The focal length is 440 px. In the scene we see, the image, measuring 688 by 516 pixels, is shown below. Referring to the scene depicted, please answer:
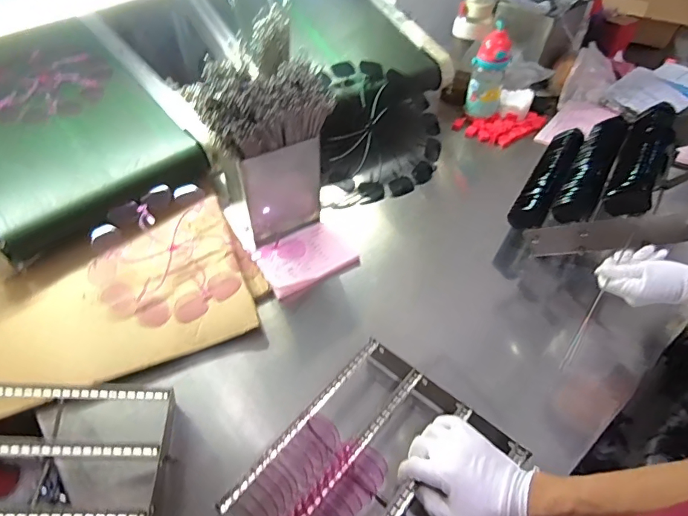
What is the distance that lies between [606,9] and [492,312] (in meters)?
0.886

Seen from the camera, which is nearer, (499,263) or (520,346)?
(499,263)

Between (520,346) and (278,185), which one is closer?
(278,185)

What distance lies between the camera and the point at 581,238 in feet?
2.498

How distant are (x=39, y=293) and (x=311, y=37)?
0.783 meters

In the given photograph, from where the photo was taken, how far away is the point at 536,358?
1432 mm

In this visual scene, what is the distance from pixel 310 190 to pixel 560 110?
66.0 centimetres

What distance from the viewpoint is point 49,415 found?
606 mm

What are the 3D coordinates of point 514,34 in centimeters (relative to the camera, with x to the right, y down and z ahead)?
(42.2, -55.8, 113.8)

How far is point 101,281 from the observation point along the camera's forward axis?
0.747 m

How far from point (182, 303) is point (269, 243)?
8.19 inches

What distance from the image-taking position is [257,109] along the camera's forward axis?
614 millimetres

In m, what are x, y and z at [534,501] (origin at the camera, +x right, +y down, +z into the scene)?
(0.191, 0.247, 0.464)

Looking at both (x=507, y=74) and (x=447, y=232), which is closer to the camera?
(x=507, y=74)

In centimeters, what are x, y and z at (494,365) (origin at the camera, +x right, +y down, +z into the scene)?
(48.6, 35.2, 148.3)

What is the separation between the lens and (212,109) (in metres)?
0.628

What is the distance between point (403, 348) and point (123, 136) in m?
1.085

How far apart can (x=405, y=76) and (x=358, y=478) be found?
87.2cm

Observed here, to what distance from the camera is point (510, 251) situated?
0.863 metres

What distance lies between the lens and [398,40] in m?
1.114

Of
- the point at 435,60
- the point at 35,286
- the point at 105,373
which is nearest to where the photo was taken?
the point at 105,373

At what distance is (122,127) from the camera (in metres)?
0.883

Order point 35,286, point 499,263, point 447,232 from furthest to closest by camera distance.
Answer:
1. point 447,232
2. point 499,263
3. point 35,286
